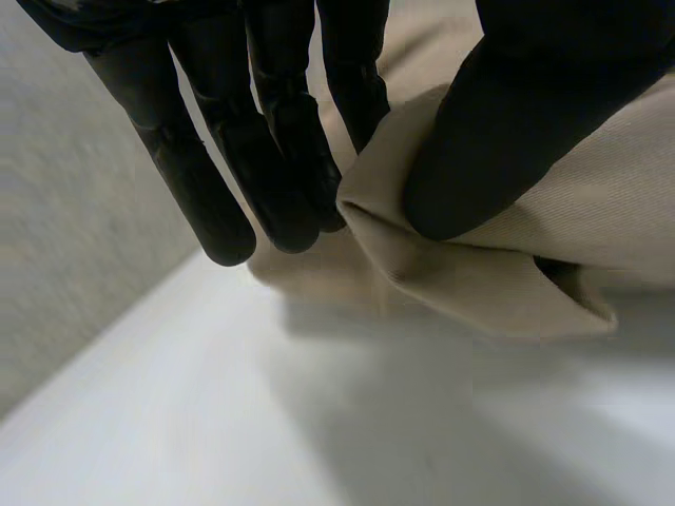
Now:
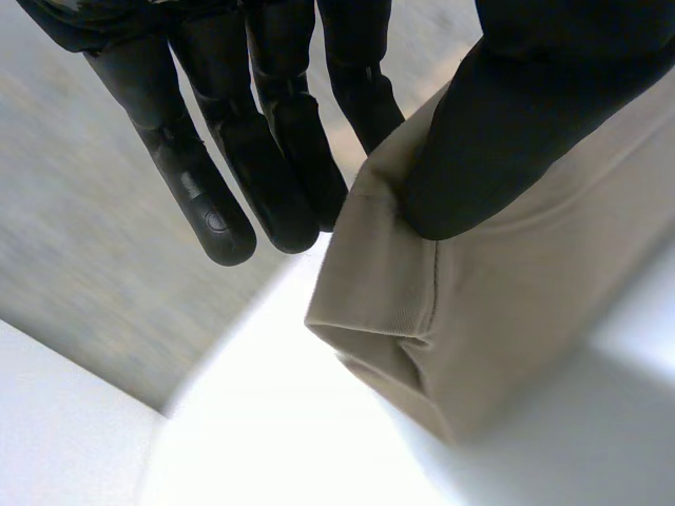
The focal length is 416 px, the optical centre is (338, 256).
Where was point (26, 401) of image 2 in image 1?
out of view
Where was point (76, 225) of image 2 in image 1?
out of view
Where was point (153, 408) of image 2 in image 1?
out of view
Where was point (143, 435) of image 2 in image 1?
out of view
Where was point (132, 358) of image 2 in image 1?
out of view
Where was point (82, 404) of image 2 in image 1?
out of view
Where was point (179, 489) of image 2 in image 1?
out of view
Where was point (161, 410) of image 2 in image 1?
out of view
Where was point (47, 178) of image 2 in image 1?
out of view
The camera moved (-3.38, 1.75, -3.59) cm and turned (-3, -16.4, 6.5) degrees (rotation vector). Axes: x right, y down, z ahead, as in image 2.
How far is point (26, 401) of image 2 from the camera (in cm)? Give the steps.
In image 1: out of view, so can't triangulate
Estimated depth ~ 50.6 cm
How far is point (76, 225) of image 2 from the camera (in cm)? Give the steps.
In image 1: out of view, so can't triangulate
Estimated depth ~ 58.4 cm
